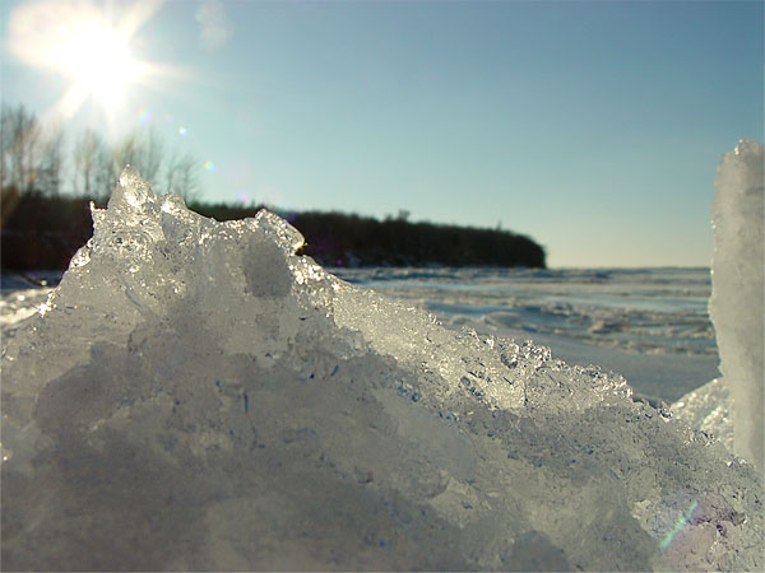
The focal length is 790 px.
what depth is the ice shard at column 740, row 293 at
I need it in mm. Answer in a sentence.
The estimated depth of the ice shard at column 740, row 293 from the camera is 714 mm.

